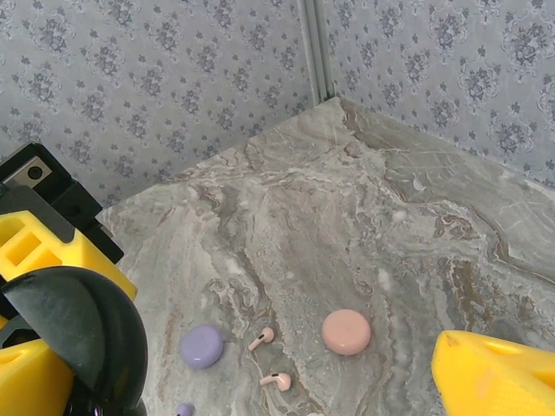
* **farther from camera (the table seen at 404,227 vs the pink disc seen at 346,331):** the table
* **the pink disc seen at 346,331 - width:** 5cm
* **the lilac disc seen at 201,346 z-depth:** 43cm
